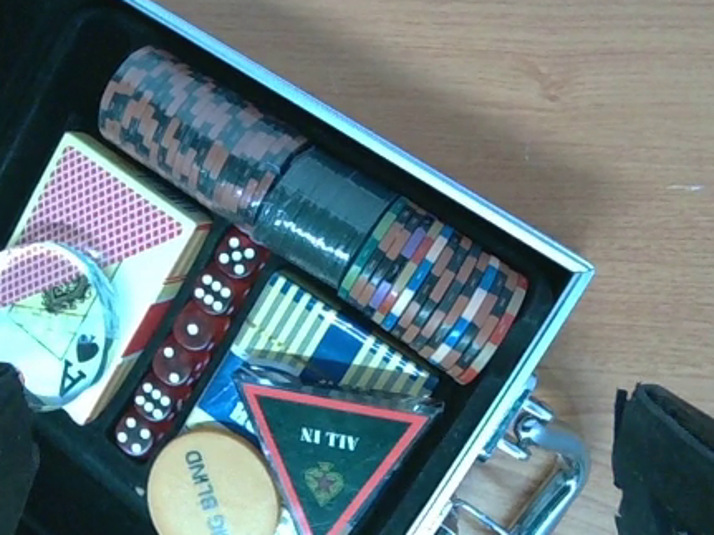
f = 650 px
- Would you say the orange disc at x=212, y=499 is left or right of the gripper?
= left
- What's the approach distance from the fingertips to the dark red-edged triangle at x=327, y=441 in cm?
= 7.4
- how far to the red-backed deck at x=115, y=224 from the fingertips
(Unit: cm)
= 15.9
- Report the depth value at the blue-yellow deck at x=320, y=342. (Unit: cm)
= 21.4
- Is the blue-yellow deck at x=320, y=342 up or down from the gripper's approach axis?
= down
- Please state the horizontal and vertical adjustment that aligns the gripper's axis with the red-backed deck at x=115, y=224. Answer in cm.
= left: 7.7, down: 5.0
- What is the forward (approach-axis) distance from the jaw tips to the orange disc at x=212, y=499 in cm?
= 7.4
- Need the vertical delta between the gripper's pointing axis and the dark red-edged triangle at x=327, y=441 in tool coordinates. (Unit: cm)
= down: 9.5
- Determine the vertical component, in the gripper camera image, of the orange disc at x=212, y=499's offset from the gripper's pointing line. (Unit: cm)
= down: 12.4
